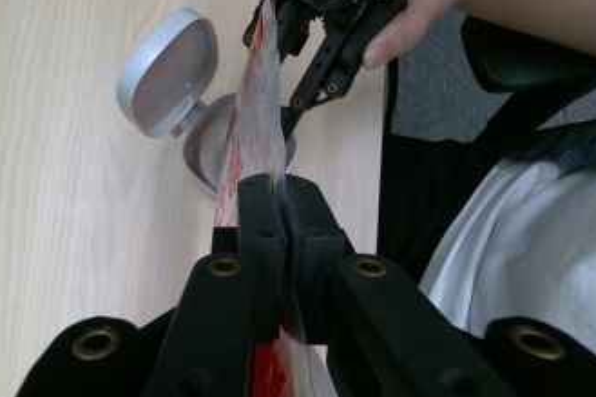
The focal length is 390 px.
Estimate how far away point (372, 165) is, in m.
0.382
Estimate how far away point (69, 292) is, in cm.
36.3
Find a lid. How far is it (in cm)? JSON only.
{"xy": [167, 77], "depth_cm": 22.9}
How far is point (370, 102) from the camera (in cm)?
39.2
